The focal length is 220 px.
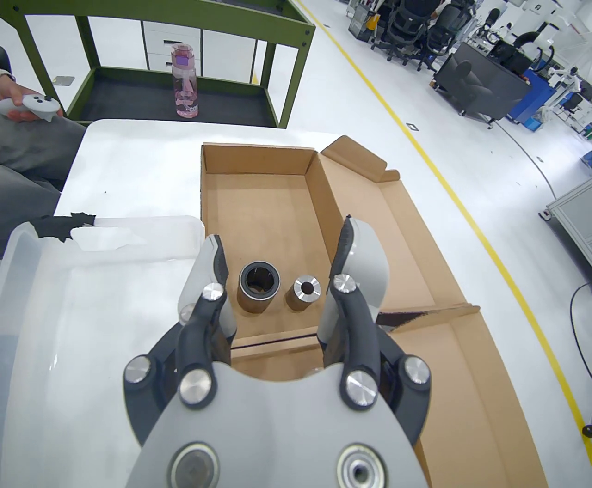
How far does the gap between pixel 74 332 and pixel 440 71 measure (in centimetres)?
442.8

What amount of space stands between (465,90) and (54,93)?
392.0cm

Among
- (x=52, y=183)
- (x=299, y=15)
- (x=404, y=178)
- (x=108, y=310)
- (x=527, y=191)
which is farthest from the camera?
(x=527, y=191)

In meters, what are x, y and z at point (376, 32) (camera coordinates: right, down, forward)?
(1.394, -3.238, 3.324)

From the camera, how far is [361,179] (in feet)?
1.62

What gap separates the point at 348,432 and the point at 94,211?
1.477 ft

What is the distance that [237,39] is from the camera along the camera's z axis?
1.48 m

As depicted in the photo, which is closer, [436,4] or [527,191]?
[527,191]

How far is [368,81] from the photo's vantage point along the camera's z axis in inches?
98.44

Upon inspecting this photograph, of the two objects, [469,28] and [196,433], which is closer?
[196,433]

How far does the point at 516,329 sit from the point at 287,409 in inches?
73.00

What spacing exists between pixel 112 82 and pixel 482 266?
217.0cm

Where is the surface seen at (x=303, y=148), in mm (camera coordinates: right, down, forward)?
(26, -166, 425)

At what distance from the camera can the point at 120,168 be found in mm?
395

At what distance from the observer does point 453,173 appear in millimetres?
1908

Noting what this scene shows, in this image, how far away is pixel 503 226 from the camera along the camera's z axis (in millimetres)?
1717

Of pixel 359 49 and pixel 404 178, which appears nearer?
pixel 404 178

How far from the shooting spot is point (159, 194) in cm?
38.7

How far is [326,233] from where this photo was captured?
401 millimetres

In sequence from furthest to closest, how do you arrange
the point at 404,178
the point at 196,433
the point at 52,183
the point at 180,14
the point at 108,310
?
the point at 404,178
the point at 52,183
the point at 180,14
the point at 108,310
the point at 196,433

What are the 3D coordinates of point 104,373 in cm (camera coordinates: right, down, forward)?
(-22.1, 16.7, 24.8)

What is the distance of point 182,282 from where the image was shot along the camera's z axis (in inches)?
12.66

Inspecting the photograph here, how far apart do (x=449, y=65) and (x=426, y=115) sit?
4.004 feet
